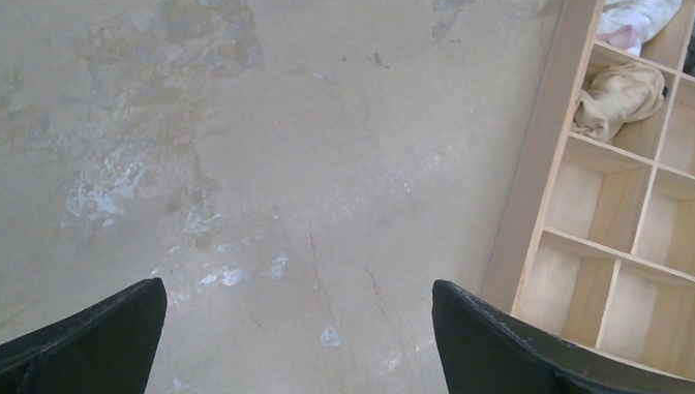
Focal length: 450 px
direct distance the spot at (544, 193)–the desk at (185, 119) = 284mm
Euclidean the spot at (363, 312)–the spot at (296, 28) = 243mm
camera-to-spot at (544, 193) distance = 340mm
the spot at (41, 118) distance from the spot at (590, 19) = 437mm
the spot at (36, 34) ↔ the spot at (386, 153) distance = 299mm
